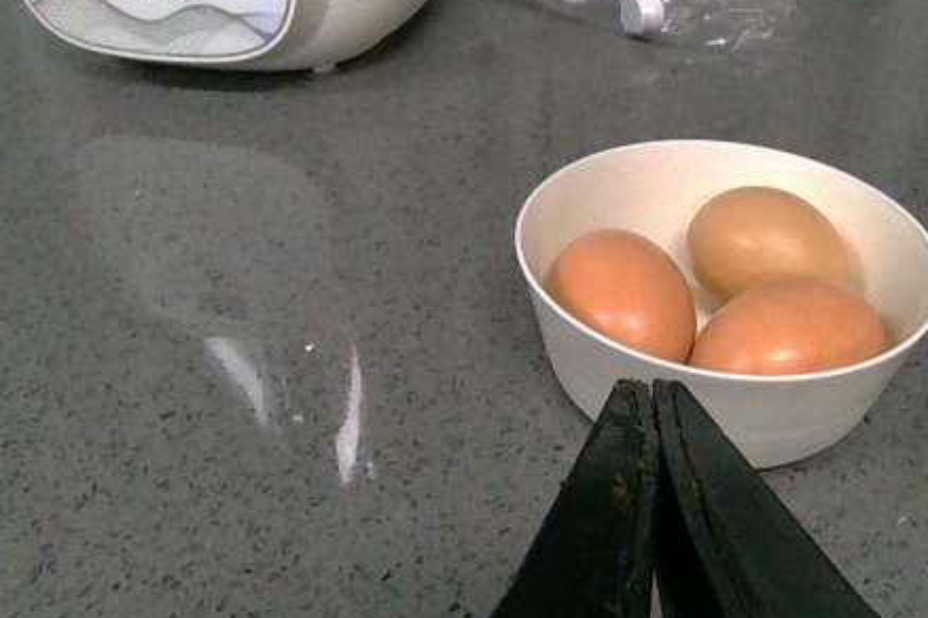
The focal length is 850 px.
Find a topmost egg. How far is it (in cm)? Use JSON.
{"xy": [755, 235], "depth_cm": 25.4}
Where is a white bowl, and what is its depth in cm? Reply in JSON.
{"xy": [647, 189], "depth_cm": 28.5}
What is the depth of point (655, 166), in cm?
28.5
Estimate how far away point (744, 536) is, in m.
0.07
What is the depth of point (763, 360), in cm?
20.6
